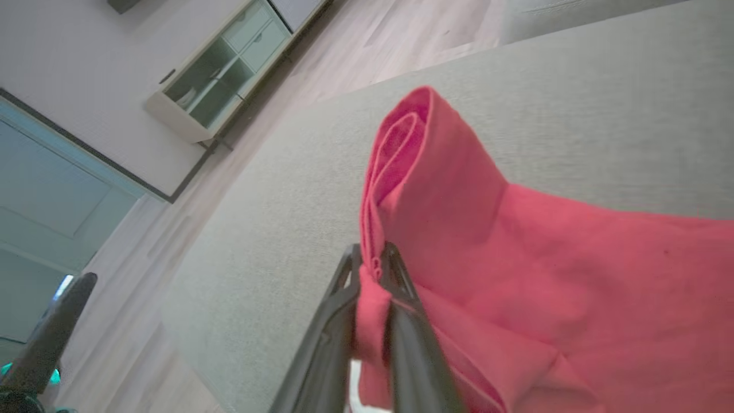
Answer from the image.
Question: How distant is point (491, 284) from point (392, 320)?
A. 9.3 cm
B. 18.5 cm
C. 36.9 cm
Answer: A

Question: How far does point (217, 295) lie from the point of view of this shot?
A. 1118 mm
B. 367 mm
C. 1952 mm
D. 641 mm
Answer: B

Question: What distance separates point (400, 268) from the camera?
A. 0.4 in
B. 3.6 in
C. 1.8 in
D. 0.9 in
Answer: B

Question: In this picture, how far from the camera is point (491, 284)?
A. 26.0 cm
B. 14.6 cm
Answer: B

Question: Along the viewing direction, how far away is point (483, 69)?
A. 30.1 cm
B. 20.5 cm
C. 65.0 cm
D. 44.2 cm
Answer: A

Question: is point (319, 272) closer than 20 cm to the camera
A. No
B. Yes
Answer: A

